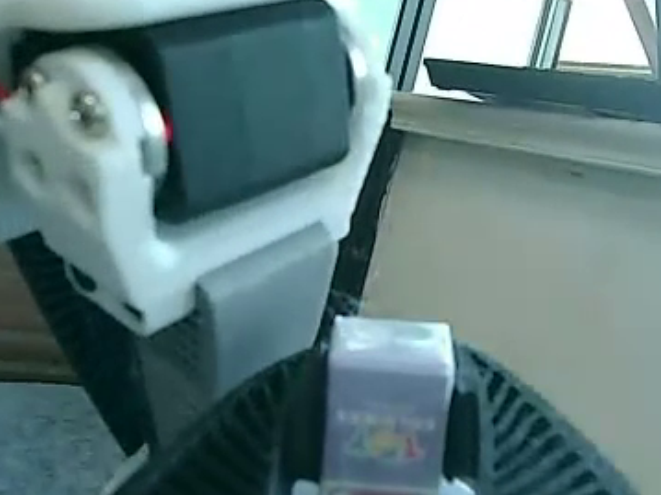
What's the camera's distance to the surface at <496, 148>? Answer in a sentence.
The image puts the surface at <496, 148> at a depth of 609 millimetres.
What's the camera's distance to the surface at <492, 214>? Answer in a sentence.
The image puts the surface at <492, 214> at a depth of 610 millimetres.
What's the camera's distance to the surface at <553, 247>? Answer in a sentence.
The image puts the surface at <553, 247> at a depth of 562 millimetres.
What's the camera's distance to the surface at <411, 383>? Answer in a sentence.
The image puts the surface at <411, 383> at a depth of 119 millimetres.
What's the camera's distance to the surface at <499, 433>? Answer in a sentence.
The image puts the surface at <499, 433> at a depth of 107 millimetres.
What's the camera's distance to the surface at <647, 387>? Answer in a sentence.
The image puts the surface at <647, 387> at a depth of 494 millimetres.
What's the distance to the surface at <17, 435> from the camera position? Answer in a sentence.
The surface at <17, 435> is at a depth of 529 millimetres.
